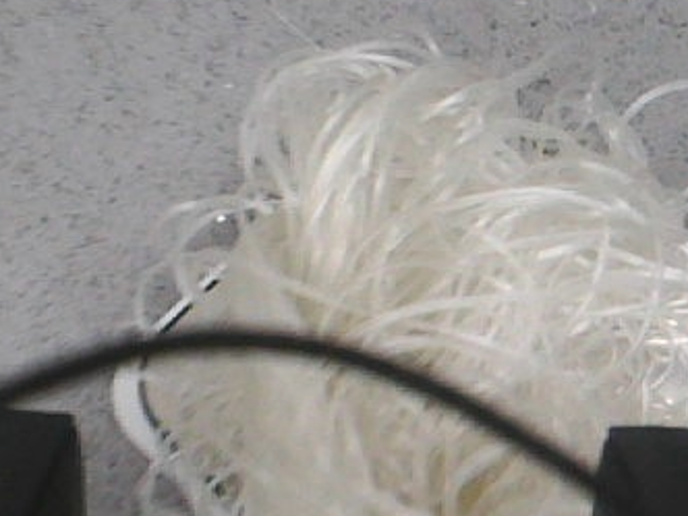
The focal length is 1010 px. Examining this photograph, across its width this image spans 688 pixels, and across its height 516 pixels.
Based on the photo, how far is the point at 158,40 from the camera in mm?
355

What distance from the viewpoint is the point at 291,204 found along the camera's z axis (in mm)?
211

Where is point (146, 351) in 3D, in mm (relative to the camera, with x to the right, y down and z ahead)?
(-56, 26, 286)

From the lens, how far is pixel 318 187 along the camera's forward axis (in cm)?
20.6

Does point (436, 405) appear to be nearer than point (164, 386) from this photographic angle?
Yes

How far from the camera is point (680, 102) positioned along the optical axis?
0.343 m

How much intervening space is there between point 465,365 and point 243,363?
0.048m

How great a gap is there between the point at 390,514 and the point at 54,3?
0.817ft

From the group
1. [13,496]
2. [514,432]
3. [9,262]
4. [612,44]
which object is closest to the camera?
[13,496]

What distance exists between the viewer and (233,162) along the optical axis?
337 millimetres

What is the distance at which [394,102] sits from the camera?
0.696ft

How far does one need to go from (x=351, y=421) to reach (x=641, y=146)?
0.616ft

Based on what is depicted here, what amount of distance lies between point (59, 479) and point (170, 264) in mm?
224

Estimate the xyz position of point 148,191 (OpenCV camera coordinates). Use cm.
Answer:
(-6.4, -2.2, 33.3)

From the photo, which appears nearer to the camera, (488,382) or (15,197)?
(488,382)

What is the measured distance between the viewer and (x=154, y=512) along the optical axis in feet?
0.966

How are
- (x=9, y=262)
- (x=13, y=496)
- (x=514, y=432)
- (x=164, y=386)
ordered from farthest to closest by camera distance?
(x=9, y=262) > (x=164, y=386) > (x=514, y=432) > (x=13, y=496)

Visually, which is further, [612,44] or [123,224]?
[612,44]

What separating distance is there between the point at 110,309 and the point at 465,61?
14.6cm

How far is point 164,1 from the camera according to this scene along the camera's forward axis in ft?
1.185

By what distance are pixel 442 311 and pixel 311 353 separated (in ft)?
0.089

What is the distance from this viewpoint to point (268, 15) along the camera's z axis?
358 millimetres

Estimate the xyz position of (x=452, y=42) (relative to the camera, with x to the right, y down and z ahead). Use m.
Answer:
(0.038, -0.075, 0.354)
